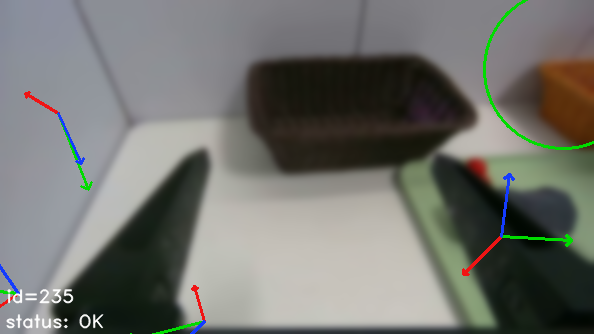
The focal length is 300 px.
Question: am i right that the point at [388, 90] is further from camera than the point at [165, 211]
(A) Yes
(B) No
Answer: A

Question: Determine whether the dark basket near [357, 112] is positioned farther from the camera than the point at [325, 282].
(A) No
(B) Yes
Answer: B

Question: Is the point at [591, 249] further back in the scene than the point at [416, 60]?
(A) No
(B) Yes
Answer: A

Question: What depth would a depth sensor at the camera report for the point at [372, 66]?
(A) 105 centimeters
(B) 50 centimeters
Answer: B

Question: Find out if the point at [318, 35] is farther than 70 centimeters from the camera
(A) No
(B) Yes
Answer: A

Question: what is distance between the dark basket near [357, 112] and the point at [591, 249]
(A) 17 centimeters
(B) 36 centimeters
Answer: B

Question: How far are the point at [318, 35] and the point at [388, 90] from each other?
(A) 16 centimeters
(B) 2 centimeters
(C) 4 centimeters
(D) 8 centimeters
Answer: A

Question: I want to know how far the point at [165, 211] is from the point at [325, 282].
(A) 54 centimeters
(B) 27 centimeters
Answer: B

